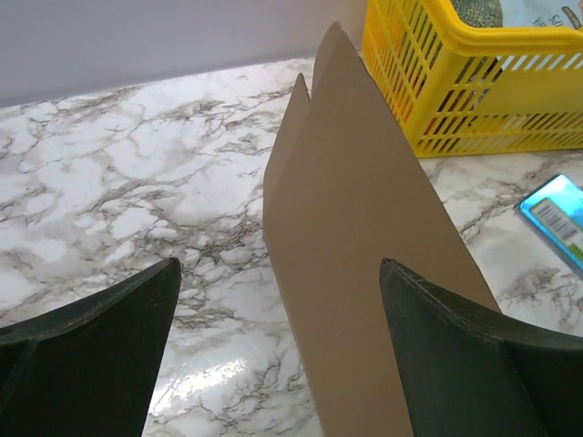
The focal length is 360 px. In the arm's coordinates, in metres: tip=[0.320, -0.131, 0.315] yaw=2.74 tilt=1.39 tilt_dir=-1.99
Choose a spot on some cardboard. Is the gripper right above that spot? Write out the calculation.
Cardboard: at (351, 202)
Going straight down, the gripper lands at: (263, 367)
Offset right in the image ≈ 0.053 m
Offset up in the image ≈ 0.076 m
Image right, in the arm's axes = (cos(yaw), sin(yaw)) = (cos(2.74), sin(2.74)) = (-0.920, 0.391)
Image up, in the arm's axes = (-sin(yaw), cos(yaw)) = (-0.391, -0.920)
Move = offset right * image right + offset up * image up = 0.053 * (-0.920, 0.391) + 0.076 * (-0.391, -0.920) = (-0.078, -0.049) m
Goal = tip + move = (0.320, -0.131) + (-0.078, -0.049) = (0.242, -0.180) m
Length of the move = sqrt((-0.078)^2 + (-0.049)^2) = 0.092 m
Lined up (within 0.02 m)? 0.092 >= 0.02, so no
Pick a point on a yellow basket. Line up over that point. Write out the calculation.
Yellow basket: at (468, 90)
Going straight down, the gripper lands at: (263, 367)
Offset right in the image ≈ 0.226 m
Offset up in the image ≈ 0.283 m
Image right, in the arm's axes = (cos(yaw), sin(yaw)) = (cos(2.74), sin(2.74)) = (-0.920, 0.391)
Image up, in the arm's axes = (-sin(yaw), cos(yaw)) = (-0.391, -0.920)
Move = offset right * image right + offset up * image up = 0.226 * (-0.920, 0.391) + 0.283 * (-0.391, -0.920) = (-0.319, -0.172) m
Goal = tip + move = (0.320, -0.131) + (-0.319, -0.172) = (0.001, -0.303) m
Length of the move = sqrt((-0.319)^2 + (-0.172)^2) = 0.362 m
Lined up to begin with (within 0.02 m)? 0.362 >= 0.02, so no
